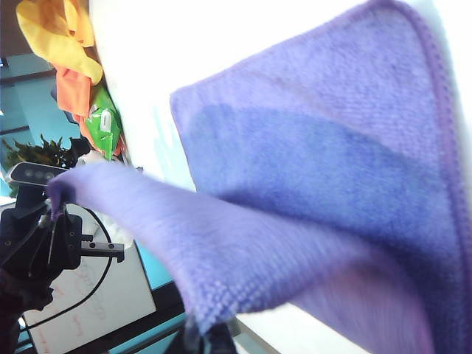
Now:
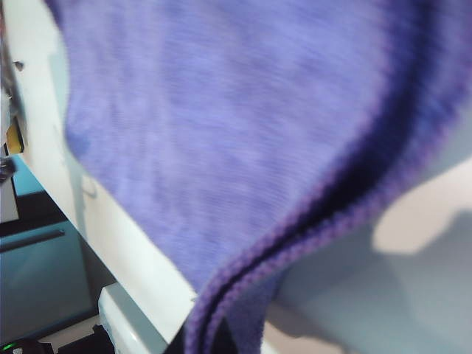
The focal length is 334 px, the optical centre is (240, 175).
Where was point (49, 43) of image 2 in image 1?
[159, 143]
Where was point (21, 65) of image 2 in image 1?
[142, 168]
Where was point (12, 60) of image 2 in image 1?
[135, 168]
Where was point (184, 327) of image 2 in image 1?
on the gripper
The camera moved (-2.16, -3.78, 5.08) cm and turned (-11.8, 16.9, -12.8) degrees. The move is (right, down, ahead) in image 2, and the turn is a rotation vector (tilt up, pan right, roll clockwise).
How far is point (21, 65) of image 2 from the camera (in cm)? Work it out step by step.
In image 1: (142, 168)
Lens distortion: small
With the camera's turn undone = (142, 168) rotated by (11.8, -16.9, 12.8) degrees = (29, 53)
Disparity in y = 53 − 65 = -12 px
Pixels from centre = 53 − 175 = -122 px
Depth = (focal length × move down − pixels from centre × move ahead) ÷ disparity = (334 × (-3.78) − (-122) × 5.08) ÷ (-12) = (-1262.52 − (-619.76)) ÷ (-12) = -642.76 ÷ (-12) = 53.6 cm
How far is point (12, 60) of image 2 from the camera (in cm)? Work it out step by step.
In image 1: (135, 168)
Lens distortion: small
With the camera's turn undone = (135, 168) rotated by (11.8, -16.9, 12.8) degrees = (20, 51)
Disparity in y = 51 − 60 = -9 px, too small to triangulate
Depth by eye ≈ 60.4 cm
